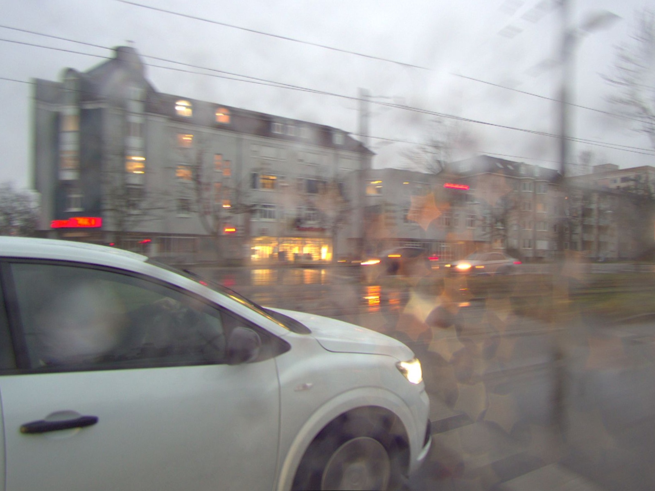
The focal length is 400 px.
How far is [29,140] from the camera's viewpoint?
37.4 meters

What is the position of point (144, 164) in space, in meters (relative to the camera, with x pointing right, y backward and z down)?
(-17.06, -38.33, -7.30)

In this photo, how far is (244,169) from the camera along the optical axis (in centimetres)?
4427

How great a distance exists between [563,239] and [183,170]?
3854 centimetres

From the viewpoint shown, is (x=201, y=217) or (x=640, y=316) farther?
(x=201, y=217)

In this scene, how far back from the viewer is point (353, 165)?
2032 inches

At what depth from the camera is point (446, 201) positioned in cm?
763

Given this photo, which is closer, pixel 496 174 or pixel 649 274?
pixel 649 274

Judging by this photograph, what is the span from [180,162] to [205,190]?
3.50 m

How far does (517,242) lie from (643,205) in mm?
17437

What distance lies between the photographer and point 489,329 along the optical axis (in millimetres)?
7274

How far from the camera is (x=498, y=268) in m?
23.5

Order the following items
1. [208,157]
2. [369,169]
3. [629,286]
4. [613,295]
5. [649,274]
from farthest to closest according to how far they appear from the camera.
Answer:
[369,169] > [208,157] > [649,274] > [629,286] > [613,295]

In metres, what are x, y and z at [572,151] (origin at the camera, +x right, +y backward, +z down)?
(5.51, -8.90, -2.04)

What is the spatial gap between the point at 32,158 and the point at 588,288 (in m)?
43.9

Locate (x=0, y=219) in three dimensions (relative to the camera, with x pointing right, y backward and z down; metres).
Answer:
(-36.36, -46.18, -2.84)

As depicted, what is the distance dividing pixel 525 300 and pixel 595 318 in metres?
2.54

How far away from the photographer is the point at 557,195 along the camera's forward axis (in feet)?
29.7

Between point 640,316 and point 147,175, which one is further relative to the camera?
point 147,175

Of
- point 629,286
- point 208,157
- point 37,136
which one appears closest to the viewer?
point 629,286

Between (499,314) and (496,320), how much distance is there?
57cm

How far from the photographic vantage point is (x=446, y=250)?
7.83 meters

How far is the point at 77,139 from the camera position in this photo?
116ft
